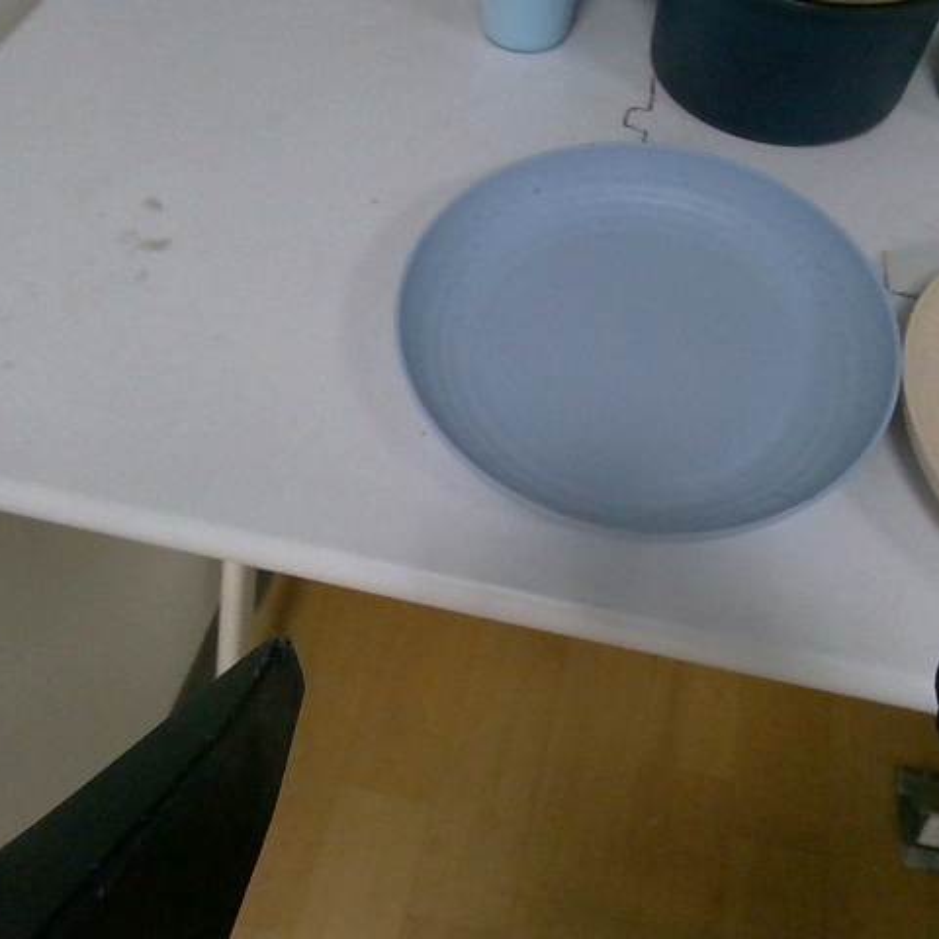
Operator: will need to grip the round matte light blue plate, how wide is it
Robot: 219 mm
